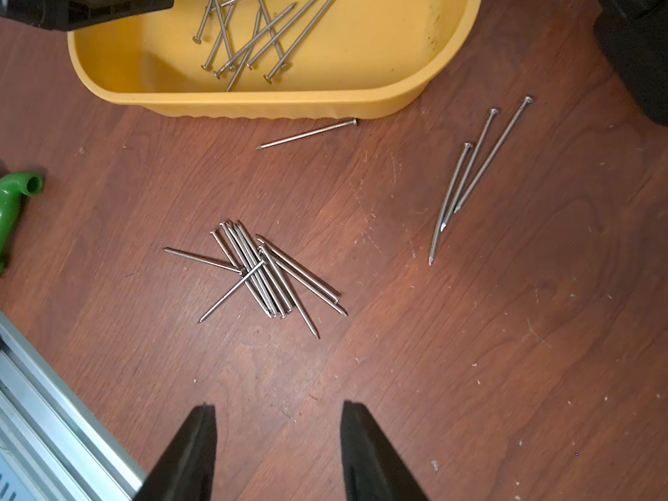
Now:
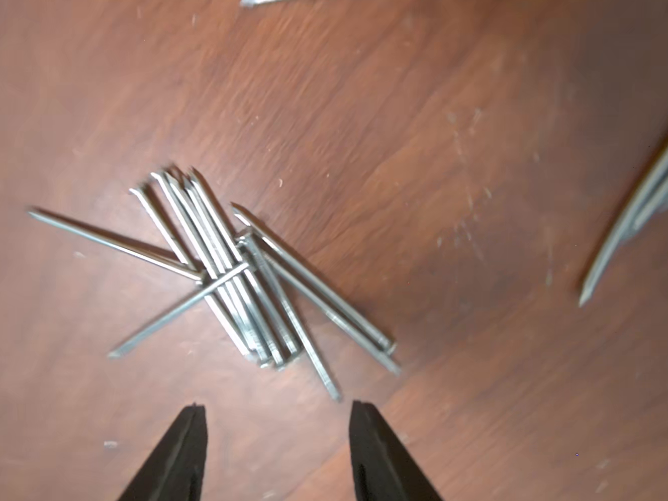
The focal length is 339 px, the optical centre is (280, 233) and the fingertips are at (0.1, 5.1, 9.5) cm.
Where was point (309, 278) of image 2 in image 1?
[294, 267]
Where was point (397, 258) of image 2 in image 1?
[336, 253]
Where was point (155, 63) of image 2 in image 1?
[221, 176]
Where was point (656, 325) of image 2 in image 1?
[475, 274]
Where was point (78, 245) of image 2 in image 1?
[185, 264]
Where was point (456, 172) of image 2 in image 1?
[357, 207]
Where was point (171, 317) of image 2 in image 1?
[227, 296]
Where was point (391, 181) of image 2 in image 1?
[328, 215]
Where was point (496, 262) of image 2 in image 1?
[385, 249]
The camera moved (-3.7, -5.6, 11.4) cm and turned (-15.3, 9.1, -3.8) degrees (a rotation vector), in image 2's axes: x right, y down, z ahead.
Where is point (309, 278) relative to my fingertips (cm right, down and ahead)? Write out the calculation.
Same point in image 1: (294, 267)
Lens distortion: small
With the camera's turn undone = (294, 267) rotated by (15.3, -9.1, 3.8) degrees = (240, 175)
Disparity in y = 175 - 278 = -103 px
Pixels from centre = 175 - 233 = -58 px
Depth = (focal length · move down - pixels from centre · move ahead) / disparity = (339 · (-5.6) - (-58) · 11.4) / (-103) = (-1898.4 - (-661.2)) / (-103) = -1237.2 / (-103) = 12.0 cm
Right of the camera = (x - centre x) · depth / focal length = (309 - 280) · 12.0 / 339 = 1.0 cm
Down from the camera = (y - centre y) · depth / focal length = (278 - 233) · 12.0 / 339 = 1.6 cm
From the fingertips = (right, down, depth) - fingertips = (1.0, 1.6, 12.0) - (0.1, 5.1, 9.5) = (0.9, -3.5, 2.5) cm
Between the fingers? no
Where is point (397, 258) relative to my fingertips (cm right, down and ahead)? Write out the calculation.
Same point in image 1: (336, 253)
Lens distortion: small
With the camera's turn undone = (336, 253) rotated by (15.3, -9.1, 3.8) degrees = (284, 164)
Disparity in x = 284 - 397 = -113 px
Pixels from centre = 284 - 280 = 4 px
Depth = (focal length · move right - pixels from centre · move ahead) / disparity = (339 · (-3.7) - 4 · 11.4) / (-113) = (-1254.3 - 45.6) / (-113) = -1299.9 / (-113) = 11.5 cm
Right of the camera = (x - centre x) · depth / focal length = (397 - 280) · 11.5 / 339 = 4.0 cm
Down from the camera = (y - centre y) · depth / focal length = (258 - 233) · 11.5 / 339 = 0.8 cm
From the fingertips = (right, down, depth) - fingertips = (4.0, 0.8, 11.5) - (0.1, 5.1, 9.5) = (3.9, -4.3, 2.0) cm
Between the fingers? no
